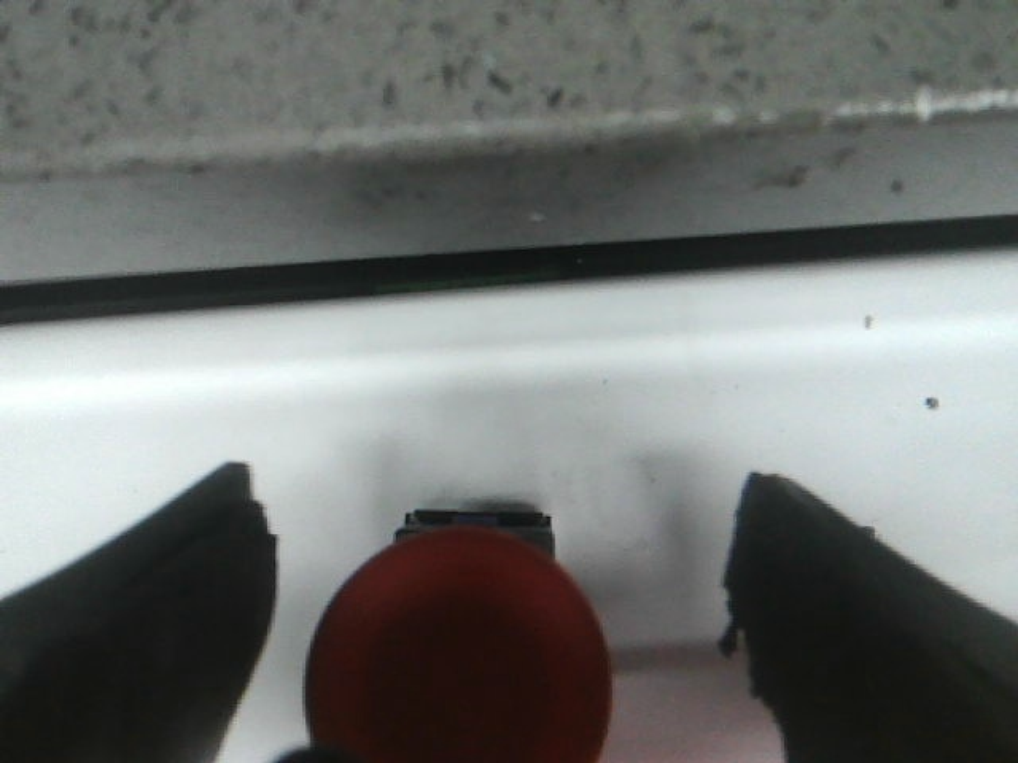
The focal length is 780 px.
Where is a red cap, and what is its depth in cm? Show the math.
Position in the image: (458, 658)
Edges: (315, 634), (602, 634)
Size in the image = 602 - 315 = 287 px
Physical size ~ 3.7 cm
Depth = focal length * physical size / size in the image = 780 * 3.7 / 287 = 10.1 cm
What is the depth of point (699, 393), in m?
0.18
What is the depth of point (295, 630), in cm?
16.7
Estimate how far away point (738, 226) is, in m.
0.13
